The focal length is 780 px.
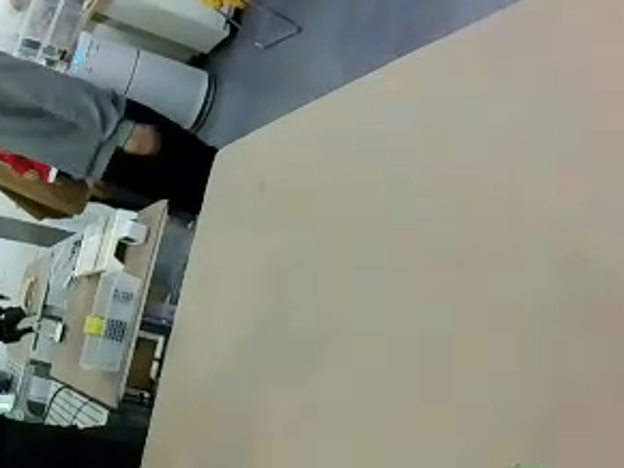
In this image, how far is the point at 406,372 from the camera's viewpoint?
2.209 ft

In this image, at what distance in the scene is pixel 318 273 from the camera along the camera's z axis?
0.868 meters

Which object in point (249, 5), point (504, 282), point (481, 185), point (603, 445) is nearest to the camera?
point (603, 445)

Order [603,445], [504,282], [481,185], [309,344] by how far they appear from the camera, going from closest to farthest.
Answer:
[603,445] < [504,282] < [481,185] < [309,344]

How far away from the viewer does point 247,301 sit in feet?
3.372

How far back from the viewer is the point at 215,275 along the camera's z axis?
3.820 feet

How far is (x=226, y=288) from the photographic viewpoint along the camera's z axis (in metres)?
1.101

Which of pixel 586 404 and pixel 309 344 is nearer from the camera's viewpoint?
pixel 586 404

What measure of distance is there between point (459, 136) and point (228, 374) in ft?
1.586

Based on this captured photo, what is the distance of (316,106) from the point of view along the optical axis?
1009mm

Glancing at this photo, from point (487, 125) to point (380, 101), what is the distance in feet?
0.686

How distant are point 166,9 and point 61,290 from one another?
5.501ft

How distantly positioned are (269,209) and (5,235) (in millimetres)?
2727

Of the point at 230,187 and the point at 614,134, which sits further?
the point at 230,187

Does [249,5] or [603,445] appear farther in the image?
[249,5]

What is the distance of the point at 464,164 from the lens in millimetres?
683

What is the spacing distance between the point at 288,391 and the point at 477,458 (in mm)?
327

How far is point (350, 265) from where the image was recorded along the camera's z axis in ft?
2.680

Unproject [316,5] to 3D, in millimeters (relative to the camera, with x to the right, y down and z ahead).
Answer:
(29, -1046, 3467)

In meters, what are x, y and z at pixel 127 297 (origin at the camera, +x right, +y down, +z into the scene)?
(-0.499, 0.170, 2.066)

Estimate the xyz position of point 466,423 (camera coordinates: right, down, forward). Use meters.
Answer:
(0.121, 0.145, 0.583)

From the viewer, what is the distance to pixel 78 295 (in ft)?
7.605

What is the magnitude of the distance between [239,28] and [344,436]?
396.9cm
